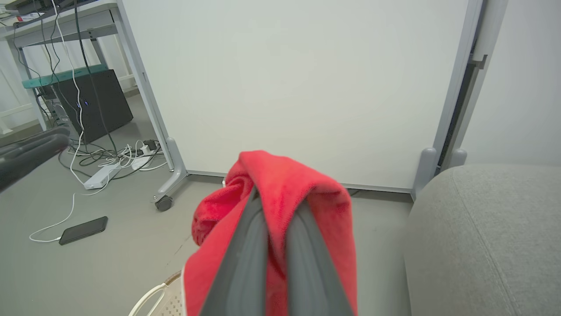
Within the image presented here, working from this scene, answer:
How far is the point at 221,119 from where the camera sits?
30.51 inches

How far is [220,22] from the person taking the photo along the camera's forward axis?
1.981 ft

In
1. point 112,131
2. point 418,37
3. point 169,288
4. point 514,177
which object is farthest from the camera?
point 112,131

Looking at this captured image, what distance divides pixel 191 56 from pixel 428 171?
33.19 inches

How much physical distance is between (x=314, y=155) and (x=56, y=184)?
55.11 inches

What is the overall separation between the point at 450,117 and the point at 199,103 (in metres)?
0.79

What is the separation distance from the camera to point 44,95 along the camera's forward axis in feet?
4.38

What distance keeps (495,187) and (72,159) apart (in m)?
2.01

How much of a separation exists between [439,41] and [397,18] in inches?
4.61

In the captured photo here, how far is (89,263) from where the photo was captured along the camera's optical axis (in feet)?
2.22

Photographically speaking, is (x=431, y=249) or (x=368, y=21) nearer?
(x=431, y=249)

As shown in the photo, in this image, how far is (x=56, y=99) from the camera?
1341mm

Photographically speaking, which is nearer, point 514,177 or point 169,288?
point 514,177

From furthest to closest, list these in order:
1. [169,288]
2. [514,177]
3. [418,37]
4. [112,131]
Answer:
[112,131], [418,37], [169,288], [514,177]

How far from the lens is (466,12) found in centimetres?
45.2

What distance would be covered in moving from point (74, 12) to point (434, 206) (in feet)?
4.21

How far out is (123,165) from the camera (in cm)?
122.4

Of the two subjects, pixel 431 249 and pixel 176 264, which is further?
pixel 176 264

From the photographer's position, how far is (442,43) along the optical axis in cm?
49.5

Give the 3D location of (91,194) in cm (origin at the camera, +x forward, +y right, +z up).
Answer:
(101.1, -91.1, -18.3)

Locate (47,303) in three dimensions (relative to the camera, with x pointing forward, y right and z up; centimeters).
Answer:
(56.2, -66.3, -42.3)

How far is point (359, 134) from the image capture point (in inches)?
26.30

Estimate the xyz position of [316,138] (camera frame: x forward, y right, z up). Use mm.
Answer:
(714, 127, 62)
